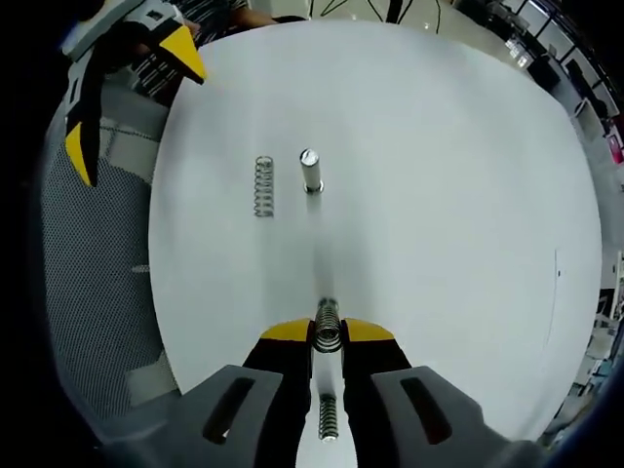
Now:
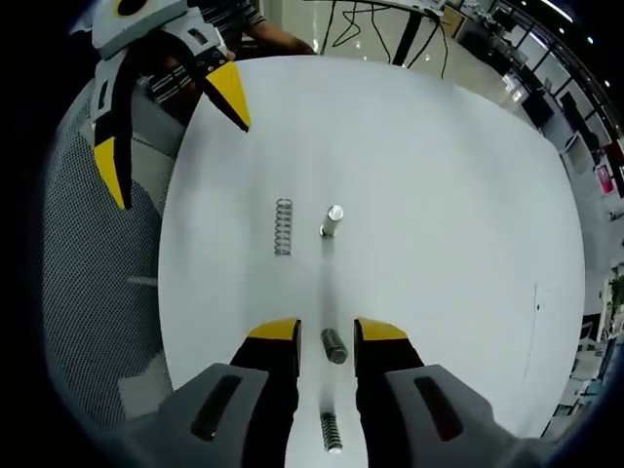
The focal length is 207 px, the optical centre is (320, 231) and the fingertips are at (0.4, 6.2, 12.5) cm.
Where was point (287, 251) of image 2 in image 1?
[269, 212]
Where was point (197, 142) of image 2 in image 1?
[180, 120]
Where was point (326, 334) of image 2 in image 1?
[319, 305]
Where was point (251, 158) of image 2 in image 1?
[230, 121]
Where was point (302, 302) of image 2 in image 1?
[291, 269]
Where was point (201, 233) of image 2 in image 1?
[185, 207]
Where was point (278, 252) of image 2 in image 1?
[259, 213]
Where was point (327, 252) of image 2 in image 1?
[313, 209]
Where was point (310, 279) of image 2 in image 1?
[297, 241]
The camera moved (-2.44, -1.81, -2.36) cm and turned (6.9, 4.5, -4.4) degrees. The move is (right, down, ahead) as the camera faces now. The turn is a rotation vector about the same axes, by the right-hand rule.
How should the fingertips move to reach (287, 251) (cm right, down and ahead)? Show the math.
In image 1: (269, 212)
Lens distortion: small
Corrected for the turn = (269, 212) rotated by (-6.9, -4.5, 4.4) degrees = (252, 232)
Disparity in x = 252 - 287 = -35 px
Pixels from centre = 252 - 320 = -68 px
Depth = (focal length * move right - pixels from centre * move ahead) / disparity = (207 * (-2.44) - (-68) * (-2.36)) / (-35) = (-505.08 - 160.48) / (-35) = -665.56 / (-35) = 19.0 cm
Right of the camera = (x - centre x) * depth / focal length = (287 - 320) * 19.0 / 207 = -3.0 cm
Down from the camera = (y - centre y) * depth / focal length = (251 - 231) * 19.0 / 207 = 1.8 cm
Offset = (right, down, depth) - fingertips = (-3.0, 1.8, 19.0) - (0.4, 6.2, 12.5) = (-3.4, -4.4, 6.5) cm
Is that point where the fingertips would close? no
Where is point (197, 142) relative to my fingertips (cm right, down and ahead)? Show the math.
In image 1: (180, 120)
Lens distortion: too large to triangulate
Depth ~ 22.1 cm
Right of the camera ~ -16.3 cm
Down from the camera ~ -11.8 cm
Offset = (right, down, depth) - fingertips = (-16.3, -11.8, 22.1) - (0.4, 6.2, 12.5) = (-16.7, -18.0, 9.6) cm
Is that point where the fingertips would close? no
